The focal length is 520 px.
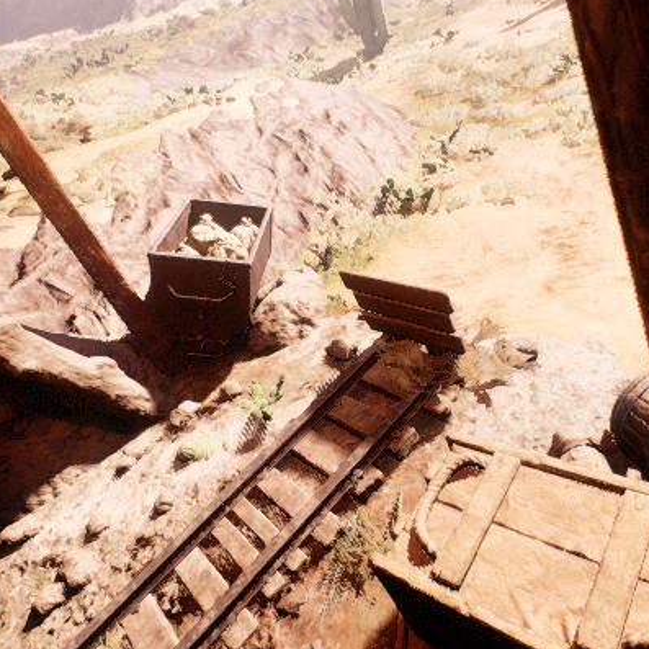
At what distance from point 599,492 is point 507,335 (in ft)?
9.41

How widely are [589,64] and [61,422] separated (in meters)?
5.38

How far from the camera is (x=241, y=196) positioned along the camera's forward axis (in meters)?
7.54

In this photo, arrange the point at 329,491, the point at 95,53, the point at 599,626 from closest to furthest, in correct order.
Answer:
1. the point at 599,626
2. the point at 329,491
3. the point at 95,53

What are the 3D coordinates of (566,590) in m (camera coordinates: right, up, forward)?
(0.75, -0.82, 1.60)

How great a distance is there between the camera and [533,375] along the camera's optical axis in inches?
158

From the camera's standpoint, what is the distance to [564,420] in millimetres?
3551

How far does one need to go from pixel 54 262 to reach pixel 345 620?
17.1ft

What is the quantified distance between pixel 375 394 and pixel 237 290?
1842 mm

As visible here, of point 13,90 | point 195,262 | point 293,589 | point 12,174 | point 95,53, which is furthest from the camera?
point 95,53

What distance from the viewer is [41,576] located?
4.27m

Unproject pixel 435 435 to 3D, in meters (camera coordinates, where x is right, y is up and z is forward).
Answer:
(0.84, -0.83, 3.88)

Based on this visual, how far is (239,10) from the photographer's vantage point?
94.9 feet

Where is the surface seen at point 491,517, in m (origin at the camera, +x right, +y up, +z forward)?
(0.60, -0.69, 1.87)

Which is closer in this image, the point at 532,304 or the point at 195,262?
the point at 532,304

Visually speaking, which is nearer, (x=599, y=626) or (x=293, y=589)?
(x=599, y=626)

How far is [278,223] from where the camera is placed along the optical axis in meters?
7.48

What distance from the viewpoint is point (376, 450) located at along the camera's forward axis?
3.76 m

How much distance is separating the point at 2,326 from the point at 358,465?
3.08 meters

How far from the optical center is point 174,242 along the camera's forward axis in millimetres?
5884

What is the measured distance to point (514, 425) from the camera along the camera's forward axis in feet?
12.1

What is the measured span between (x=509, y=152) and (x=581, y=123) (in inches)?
46.6
